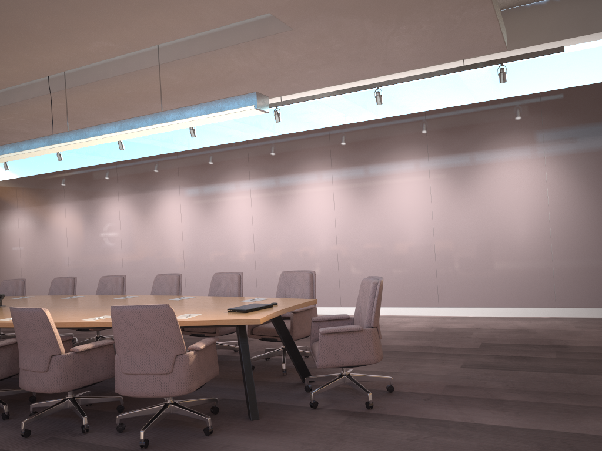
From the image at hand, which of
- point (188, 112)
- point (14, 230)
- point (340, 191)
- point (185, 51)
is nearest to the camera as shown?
point (188, 112)

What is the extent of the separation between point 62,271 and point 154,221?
110 inches

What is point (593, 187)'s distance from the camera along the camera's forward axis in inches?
267

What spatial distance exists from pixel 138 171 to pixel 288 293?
19.2 feet

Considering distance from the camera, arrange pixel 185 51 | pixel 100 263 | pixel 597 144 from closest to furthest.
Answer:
pixel 185 51 < pixel 597 144 < pixel 100 263

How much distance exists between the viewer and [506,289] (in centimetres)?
727

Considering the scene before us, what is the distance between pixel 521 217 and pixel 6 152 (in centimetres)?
645

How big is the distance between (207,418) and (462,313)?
4.95 metres

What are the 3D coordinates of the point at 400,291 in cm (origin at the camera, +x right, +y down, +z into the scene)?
(151, 101, 794)

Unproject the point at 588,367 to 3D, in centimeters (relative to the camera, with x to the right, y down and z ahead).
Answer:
(255, 126, 462)

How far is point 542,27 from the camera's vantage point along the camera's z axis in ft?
23.0

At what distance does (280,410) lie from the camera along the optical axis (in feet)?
13.2

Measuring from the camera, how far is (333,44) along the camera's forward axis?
4.87 m

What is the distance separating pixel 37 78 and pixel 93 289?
6468 millimetres

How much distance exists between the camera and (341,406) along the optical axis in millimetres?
4034

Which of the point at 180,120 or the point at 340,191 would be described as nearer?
the point at 180,120

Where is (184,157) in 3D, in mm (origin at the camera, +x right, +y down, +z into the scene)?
(-2166, -1278, 9727)

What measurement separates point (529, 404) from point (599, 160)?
168 inches

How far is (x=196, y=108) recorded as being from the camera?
4.52 m

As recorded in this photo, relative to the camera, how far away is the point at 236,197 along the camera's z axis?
9.23m

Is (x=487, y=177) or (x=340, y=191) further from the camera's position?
(x=340, y=191)

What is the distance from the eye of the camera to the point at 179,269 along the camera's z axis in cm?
983

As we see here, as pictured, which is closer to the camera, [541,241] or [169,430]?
[169,430]
